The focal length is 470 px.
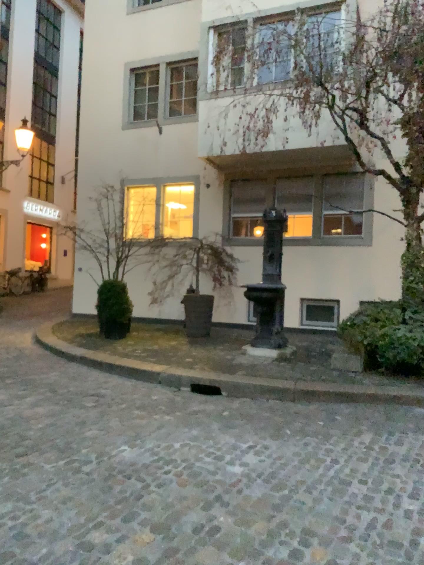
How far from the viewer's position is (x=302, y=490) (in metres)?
2.84

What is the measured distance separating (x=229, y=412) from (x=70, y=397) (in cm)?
157

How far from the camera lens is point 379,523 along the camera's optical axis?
8.17 ft

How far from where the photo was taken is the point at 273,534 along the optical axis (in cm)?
236

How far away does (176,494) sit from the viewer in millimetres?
2738

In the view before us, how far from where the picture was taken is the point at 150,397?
4832 millimetres

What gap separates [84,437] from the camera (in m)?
3.59

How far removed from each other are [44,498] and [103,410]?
1.62 metres

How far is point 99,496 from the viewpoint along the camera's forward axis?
2.68 m

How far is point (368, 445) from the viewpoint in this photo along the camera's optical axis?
3.61 metres

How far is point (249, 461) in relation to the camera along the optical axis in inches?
128

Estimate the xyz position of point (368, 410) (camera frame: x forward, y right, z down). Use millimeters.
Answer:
(4633, 1546, 1316)

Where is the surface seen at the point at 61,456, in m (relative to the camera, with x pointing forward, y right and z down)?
(3.21, -1.01, 1.23)

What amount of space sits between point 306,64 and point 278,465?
3.66 m

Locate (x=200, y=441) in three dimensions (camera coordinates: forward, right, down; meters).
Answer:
(3.59, -0.08, 1.26)
